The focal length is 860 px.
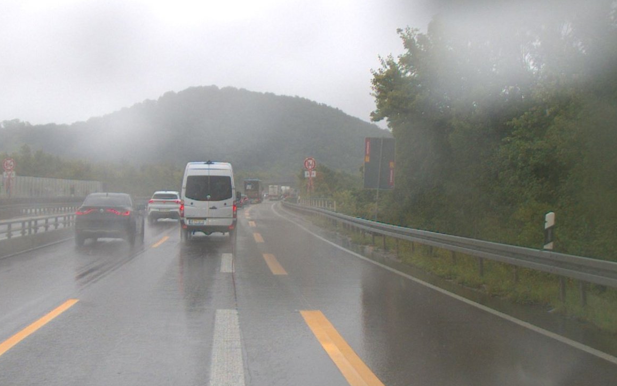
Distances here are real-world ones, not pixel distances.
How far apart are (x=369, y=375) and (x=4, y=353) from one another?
12.3 feet

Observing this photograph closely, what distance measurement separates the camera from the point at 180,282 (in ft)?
93.6

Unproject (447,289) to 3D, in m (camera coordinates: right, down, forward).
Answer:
(2.41, 1.60, 15.21)

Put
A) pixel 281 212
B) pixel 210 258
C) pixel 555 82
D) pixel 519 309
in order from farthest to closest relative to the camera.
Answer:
pixel 281 212, pixel 210 258, pixel 555 82, pixel 519 309

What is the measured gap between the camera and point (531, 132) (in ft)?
84.9

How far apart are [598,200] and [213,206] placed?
42.1 ft

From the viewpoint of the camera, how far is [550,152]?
1021 inches

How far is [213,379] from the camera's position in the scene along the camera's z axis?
7.54 m

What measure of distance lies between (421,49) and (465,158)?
25.7 ft

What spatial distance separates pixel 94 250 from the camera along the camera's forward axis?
2451cm

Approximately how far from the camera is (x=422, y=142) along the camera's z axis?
3674 cm

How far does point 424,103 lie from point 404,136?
5.77 m

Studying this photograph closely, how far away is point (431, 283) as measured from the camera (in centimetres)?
1606

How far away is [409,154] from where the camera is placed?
40.3 meters

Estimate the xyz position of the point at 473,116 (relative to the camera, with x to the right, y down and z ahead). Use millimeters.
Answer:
(5875, -2605, 31332)

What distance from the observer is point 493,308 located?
1275 cm

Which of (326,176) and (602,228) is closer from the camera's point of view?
(602,228)

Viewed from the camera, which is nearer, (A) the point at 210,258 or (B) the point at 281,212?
(A) the point at 210,258

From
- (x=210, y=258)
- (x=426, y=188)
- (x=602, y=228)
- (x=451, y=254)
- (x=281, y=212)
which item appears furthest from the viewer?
(x=281, y=212)

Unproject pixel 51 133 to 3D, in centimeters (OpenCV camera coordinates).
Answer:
(-1566, -348, 5154)

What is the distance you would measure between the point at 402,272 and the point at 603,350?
9.60 metres

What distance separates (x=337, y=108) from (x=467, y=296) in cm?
3816

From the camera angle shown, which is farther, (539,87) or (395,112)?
(395,112)
